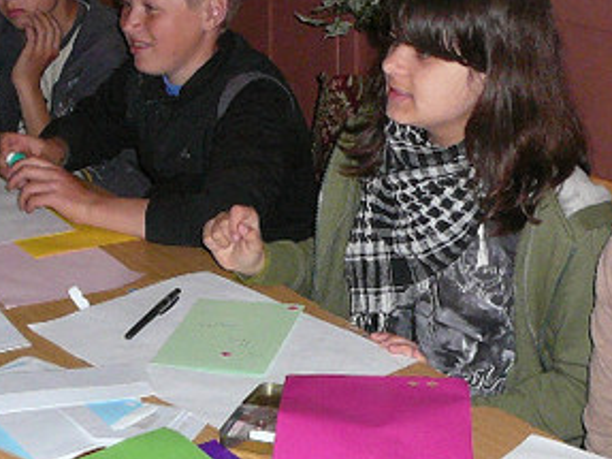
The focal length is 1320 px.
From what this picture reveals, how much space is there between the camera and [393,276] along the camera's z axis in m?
2.21

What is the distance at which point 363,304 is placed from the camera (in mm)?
2239

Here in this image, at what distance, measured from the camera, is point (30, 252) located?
2.27 m

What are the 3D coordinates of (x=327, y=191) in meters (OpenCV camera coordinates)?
(0.04, -0.07, 2.33)

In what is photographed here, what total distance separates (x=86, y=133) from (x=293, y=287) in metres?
0.80

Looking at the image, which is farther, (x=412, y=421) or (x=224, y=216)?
(x=224, y=216)

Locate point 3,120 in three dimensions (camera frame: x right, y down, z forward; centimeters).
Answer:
(-74, -27, 328)

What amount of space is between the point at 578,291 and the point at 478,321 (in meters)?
0.20

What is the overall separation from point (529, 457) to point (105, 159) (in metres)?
1.61

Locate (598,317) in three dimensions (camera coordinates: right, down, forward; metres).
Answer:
(0.40, 0.12, 1.81)

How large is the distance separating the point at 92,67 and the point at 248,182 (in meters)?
0.87

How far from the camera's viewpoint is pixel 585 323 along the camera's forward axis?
2.00 m

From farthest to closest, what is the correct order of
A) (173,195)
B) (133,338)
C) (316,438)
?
(173,195), (133,338), (316,438)

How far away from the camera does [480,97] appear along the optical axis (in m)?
2.09

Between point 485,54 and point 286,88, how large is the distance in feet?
2.05

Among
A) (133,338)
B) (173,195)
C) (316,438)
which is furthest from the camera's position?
(173,195)

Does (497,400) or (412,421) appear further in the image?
(497,400)

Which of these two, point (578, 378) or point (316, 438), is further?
point (578, 378)

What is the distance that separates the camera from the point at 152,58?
103 inches

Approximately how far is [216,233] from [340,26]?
159 cm

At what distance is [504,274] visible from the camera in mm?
2099

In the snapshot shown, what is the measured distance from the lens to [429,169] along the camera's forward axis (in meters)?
2.16

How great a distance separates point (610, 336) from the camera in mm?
1790
